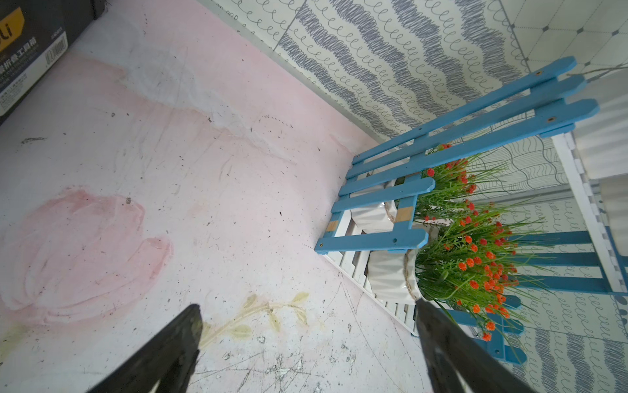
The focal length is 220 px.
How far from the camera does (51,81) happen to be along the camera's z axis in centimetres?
20.3

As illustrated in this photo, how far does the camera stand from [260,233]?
0.294 meters

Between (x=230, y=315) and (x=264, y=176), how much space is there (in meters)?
0.168

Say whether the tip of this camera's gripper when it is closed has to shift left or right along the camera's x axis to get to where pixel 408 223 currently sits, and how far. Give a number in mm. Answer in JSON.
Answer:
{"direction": "right", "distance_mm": 111}

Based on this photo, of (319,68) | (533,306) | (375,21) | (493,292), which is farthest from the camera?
(533,306)

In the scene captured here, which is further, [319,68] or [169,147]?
[319,68]

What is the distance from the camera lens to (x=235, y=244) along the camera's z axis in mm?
271

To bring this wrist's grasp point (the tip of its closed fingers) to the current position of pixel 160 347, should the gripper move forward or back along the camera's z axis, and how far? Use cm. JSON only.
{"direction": "back", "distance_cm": 2.6}

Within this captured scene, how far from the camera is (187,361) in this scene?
0.084 metres

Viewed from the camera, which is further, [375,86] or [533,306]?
[533,306]

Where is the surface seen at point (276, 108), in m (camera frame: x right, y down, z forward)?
(-0.054, -0.125, 0.358)

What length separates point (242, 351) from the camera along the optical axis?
249 millimetres

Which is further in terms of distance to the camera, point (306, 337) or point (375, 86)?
point (375, 86)

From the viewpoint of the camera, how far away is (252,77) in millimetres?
343

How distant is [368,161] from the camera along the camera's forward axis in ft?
1.401

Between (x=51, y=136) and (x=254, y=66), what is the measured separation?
25.1 centimetres

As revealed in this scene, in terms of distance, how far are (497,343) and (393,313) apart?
15.1 centimetres

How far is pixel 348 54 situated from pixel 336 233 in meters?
0.291

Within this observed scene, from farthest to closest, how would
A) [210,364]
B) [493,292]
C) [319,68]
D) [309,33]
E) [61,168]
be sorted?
1. [319,68]
2. [309,33]
3. [493,292]
4. [210,364]
5. [61,168]

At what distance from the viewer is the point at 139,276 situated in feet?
0.691

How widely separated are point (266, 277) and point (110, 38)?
0.309 m

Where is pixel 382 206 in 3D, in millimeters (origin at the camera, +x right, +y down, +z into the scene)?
(109, 22, 331)

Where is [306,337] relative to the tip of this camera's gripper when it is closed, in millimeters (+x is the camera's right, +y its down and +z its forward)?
(-5, 136, 206)

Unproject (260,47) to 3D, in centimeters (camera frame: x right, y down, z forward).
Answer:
(-8.5, -23.3, 38.3)

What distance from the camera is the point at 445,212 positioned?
0.315m

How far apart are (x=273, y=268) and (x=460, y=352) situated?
248mm

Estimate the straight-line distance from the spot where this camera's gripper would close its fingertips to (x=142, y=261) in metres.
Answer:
0.203
